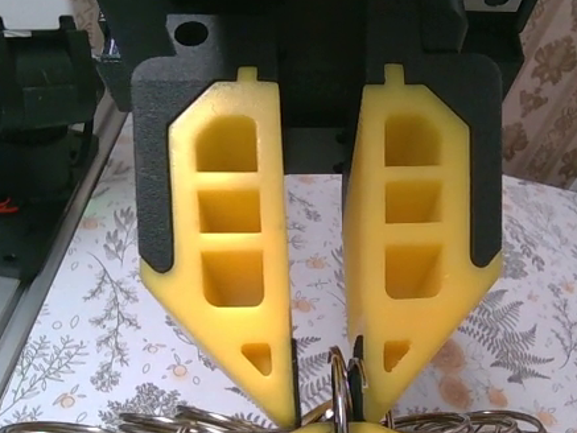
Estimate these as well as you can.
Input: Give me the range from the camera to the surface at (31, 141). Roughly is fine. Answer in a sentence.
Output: The surface at (31, 141) lies at roughly 41 cm from the camera.
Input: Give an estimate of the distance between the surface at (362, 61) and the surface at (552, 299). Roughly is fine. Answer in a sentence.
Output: The distance separating the surface at (362, 61) and the surface at (552, 299) is roughly 53 cm.
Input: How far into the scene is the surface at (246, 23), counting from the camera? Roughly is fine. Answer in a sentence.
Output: The depth of the surface at (246, 23) is 10 cm.
